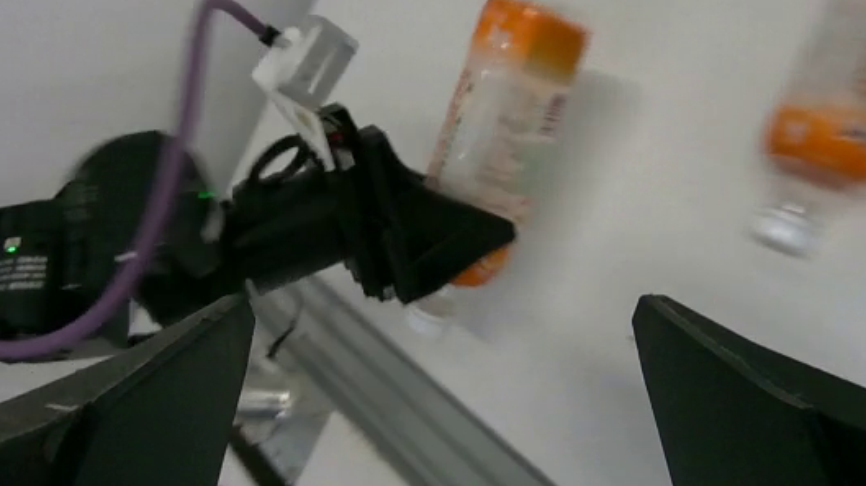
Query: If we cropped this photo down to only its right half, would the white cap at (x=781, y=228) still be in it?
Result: yes
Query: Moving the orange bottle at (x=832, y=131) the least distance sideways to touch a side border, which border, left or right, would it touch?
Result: right
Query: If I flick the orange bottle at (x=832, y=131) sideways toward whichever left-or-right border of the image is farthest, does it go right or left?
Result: left
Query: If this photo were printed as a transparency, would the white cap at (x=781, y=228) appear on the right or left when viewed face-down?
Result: left
